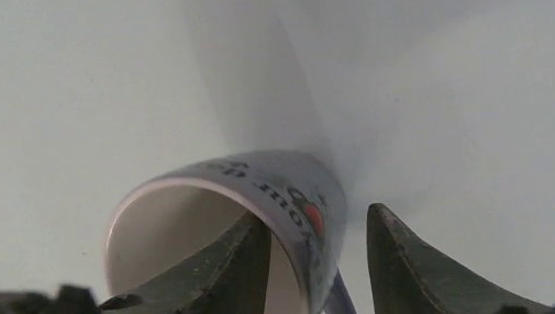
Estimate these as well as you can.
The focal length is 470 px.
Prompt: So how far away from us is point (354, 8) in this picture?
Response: 19.2 cm

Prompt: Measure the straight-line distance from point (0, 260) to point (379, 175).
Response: 24.6 cm

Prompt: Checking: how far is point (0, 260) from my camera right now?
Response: 30.6 cm

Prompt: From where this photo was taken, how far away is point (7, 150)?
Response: 28.4 cm

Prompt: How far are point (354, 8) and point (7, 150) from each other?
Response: 21.5 cm

